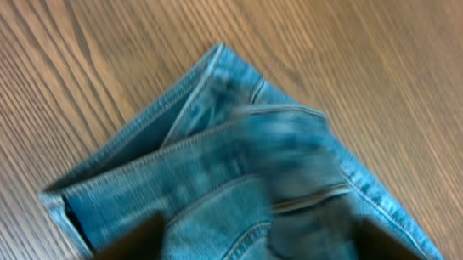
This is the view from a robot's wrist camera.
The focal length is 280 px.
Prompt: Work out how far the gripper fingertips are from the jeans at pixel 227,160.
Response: ~103 mm

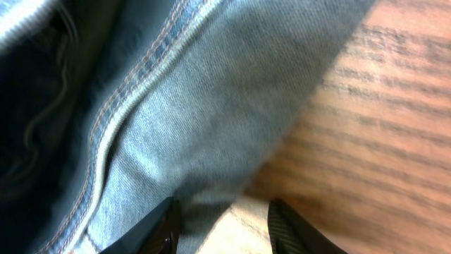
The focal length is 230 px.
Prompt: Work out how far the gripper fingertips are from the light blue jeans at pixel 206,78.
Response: ~55 mm

